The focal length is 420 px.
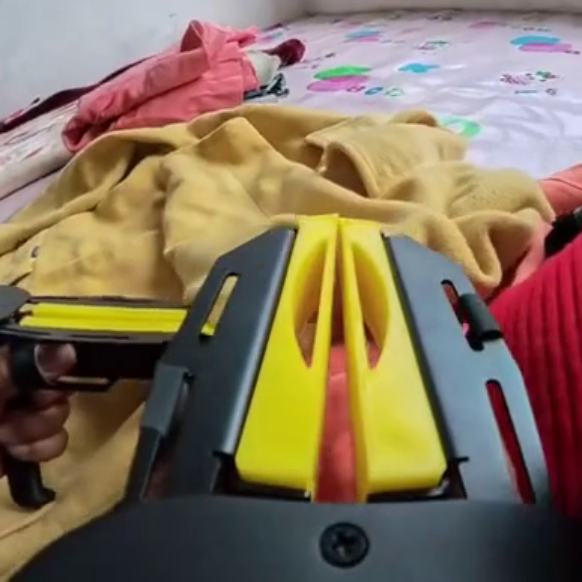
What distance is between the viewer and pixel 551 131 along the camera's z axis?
1.798 ft

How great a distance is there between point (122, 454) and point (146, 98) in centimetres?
67.2

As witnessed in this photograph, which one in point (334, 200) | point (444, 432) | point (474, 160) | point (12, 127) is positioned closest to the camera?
point (444, 432)

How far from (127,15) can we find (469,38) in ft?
5.808

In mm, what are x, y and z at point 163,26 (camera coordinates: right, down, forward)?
(-748, -1427, 1981)

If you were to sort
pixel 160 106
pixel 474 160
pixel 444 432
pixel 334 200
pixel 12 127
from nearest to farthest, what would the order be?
pixel 444 432
pixel 334 200
pixel 474 160
pixel 160 106
pixel 12 127

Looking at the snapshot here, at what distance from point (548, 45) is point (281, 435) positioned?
1308mm

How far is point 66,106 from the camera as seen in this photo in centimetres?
165.6

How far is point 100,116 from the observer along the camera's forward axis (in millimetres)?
718

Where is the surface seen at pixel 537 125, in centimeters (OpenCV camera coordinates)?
(40.1, -25.6, 57.1)

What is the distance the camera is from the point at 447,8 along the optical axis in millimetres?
1634

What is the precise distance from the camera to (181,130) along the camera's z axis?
2.087ft

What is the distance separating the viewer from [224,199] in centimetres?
52.3

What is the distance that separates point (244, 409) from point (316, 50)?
1.615 m

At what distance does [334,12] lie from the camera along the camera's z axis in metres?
2.248

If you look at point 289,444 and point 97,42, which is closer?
point 289,444

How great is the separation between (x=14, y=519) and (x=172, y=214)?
369 mm

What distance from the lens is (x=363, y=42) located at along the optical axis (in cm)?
135.8

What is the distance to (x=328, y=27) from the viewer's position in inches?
71.46

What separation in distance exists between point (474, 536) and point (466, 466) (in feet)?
0.047

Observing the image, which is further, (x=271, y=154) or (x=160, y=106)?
(x=160, y=106)

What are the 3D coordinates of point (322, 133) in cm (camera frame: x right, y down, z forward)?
(4.4, -22.2, 56.7)

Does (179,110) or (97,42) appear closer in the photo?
(179,110)
